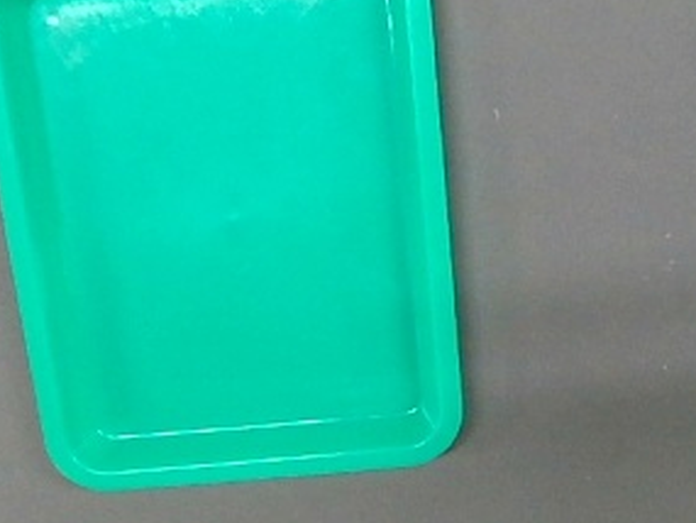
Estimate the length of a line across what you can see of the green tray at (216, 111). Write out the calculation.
Physical span ≈ 26.1 cm
Opposite edges: (7, 226), (442, 185)
Apparent span = √((442 - 7)² + (226 - 185)²) = 437 px
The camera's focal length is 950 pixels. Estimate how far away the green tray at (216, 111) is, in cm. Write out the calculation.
Depth = focal length · physical span / apparent span = 950 · 26.1 / 437 = 56.7 cm
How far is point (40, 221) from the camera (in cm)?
57.2
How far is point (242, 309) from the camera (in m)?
0.602
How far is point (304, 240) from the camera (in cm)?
59.3
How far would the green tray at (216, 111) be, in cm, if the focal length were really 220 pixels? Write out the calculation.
Depth = focal length · physical span / apparent span = 220 · 26.1 / 437 = 13.1 cm
